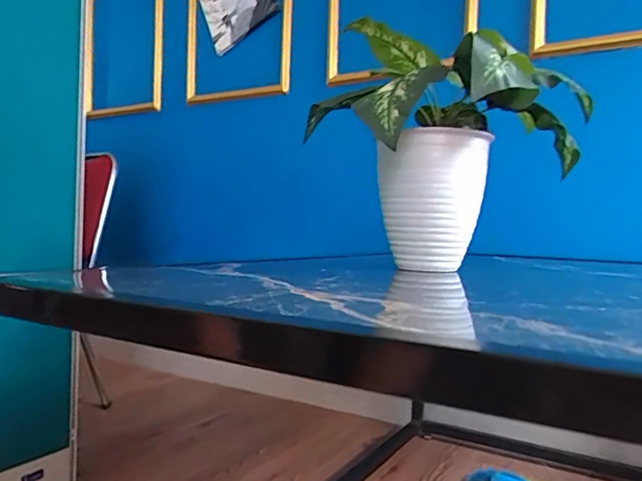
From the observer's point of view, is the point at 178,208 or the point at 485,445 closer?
the point at 485,445

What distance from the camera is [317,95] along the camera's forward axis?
1748 millimetres

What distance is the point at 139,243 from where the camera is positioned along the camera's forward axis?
6.860 feet

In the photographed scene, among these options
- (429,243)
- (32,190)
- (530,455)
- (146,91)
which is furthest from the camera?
(146,91)

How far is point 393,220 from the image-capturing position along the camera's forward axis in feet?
2.537

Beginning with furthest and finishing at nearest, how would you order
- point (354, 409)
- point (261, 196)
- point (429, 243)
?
point (261, 196)
point (354, 409)
point (429, 243)

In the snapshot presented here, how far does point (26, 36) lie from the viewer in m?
1.103

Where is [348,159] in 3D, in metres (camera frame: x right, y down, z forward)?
(0.087, -0.261, 1.694)

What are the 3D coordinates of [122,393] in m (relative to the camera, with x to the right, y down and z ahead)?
(-0.763, 0.588, 2.028)

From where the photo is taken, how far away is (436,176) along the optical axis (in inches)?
28.07

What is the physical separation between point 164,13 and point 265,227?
105.0 centimetres

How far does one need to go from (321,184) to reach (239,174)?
1.338ft

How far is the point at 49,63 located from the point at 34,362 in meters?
0.632

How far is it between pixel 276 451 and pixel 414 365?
2.408 feet

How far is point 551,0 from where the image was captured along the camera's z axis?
1.428 meters

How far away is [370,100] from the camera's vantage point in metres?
0.690

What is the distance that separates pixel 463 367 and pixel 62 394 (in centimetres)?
89.8

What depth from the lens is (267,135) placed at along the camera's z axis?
1.948 meters

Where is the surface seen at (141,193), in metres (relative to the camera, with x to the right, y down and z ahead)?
(-0.740, -0.194, 2.173)

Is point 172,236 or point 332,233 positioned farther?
point 172,236

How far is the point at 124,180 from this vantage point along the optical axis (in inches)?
85.59

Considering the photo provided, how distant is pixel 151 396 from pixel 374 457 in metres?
1.056

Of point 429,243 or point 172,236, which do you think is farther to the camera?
point 172,236
